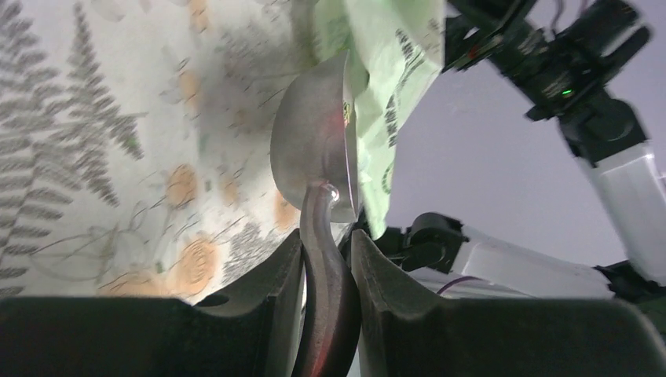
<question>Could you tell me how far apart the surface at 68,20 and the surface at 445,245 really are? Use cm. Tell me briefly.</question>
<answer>About 45 cm apart.</answer>
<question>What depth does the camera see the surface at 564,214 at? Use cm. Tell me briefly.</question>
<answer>73 cm from the camera.</answer>
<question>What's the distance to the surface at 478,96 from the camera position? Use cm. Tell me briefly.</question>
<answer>Roughly 70 cm.</answer>
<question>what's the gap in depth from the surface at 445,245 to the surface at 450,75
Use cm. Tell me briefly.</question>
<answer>24 cm behind.</answer>
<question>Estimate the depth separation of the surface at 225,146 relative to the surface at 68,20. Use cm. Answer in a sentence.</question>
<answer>The surface at 225,146 sits 8 cm further back.</answer>
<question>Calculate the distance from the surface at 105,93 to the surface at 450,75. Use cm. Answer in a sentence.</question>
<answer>The distance is about 71 cm.</answer>
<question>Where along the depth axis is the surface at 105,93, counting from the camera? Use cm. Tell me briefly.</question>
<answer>Roughly 11 cm.</answer>
